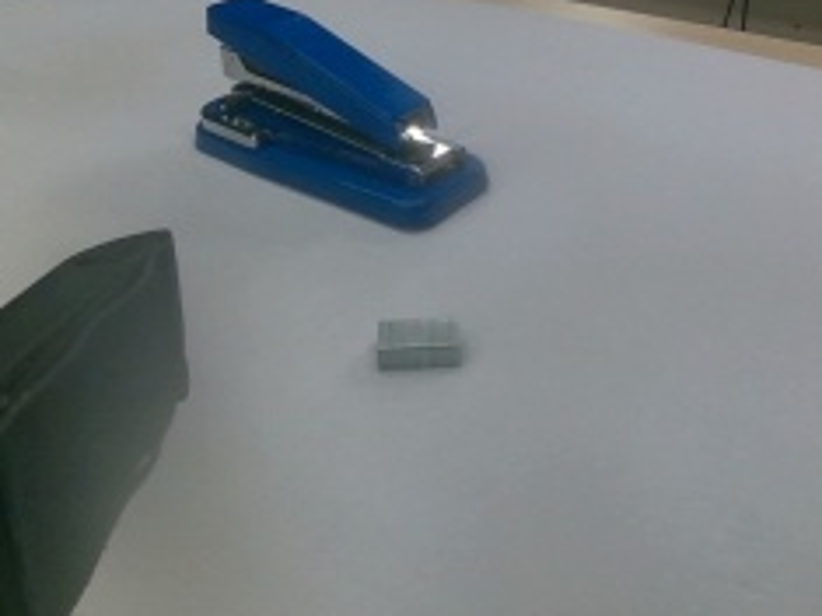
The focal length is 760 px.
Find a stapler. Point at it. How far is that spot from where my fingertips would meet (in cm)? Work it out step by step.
Where the fingertips would meet: at (520, 253), depth: about 11.2 cm
Stapler: at (320, 124), depth: about 30.3 cm
Forward = object depth - fingertip depth = 30.3 - 11.2 = 19.1 cm
Right of the fingertips: about -6.5 cm
Down from the fingertips: about -4.0 cm
Total distance = sqrt(forward^2 + right^2 + down^2) = sqrt(19.1^2 + (-6.5)^2 + (-4.0)^2) = 20.6 cm
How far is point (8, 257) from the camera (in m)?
0.266
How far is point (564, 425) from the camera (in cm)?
19.6
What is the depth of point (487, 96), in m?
0.378
